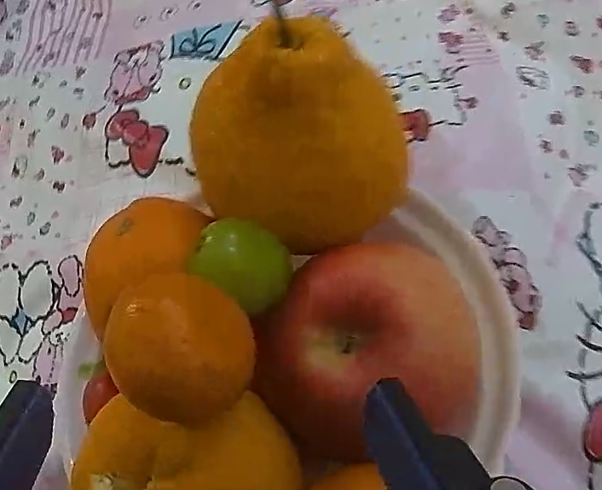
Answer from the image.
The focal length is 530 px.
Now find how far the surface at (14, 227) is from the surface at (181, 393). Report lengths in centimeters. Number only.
22.9
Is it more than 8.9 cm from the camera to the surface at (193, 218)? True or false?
True.
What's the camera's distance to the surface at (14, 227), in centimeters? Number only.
30.1
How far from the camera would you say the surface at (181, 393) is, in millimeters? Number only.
136
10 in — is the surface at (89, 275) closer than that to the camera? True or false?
True.
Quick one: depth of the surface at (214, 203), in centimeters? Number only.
19.3
